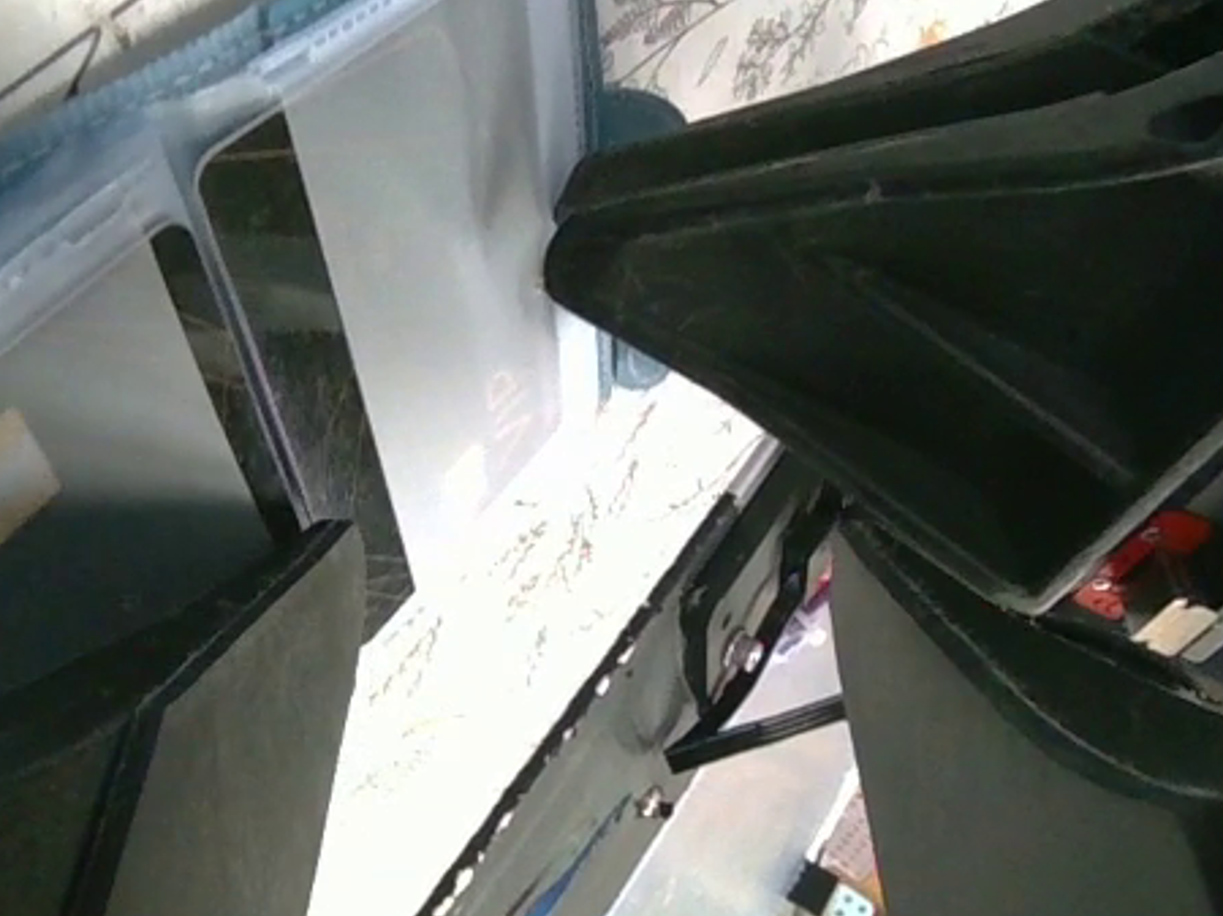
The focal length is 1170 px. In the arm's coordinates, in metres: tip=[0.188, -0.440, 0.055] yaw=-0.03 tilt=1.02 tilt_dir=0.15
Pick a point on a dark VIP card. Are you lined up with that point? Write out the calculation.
Dark VIP card: pixel (55, 512)
Spot straight below the gripper: (405, 437)
Gap right in the picture ≈ -0.049 m
Gap up in the picture ≈ 0.033 m (measured parallel to the ground, though from here the point appears below the landing spot)
Picture right, in the arm's axes = (cos(yaw), sin(yaw)) = (cos(-0.03), sin(-0.03)) = (1.000, -0.030)
Picture up, in the arm's axes = (-sin(yaw), cos(yaw)) = (0.030, 1.000)
Move = gap right × picture right + gap up × picture up = -0.049 × (1.000, -0.030) + 0.033 × (0.030, 1.000) = (-0.048, 0.034) m
Goal = tip + move = (0.188, -0.440) + (-0.048, 0.034) = (0.140, -0.406) m
Distance to move = √((-0.048)² + 0.034²) = 0.059 m
Lined up (within 0.02 m)? 0.059 ≥ 0.02, so no
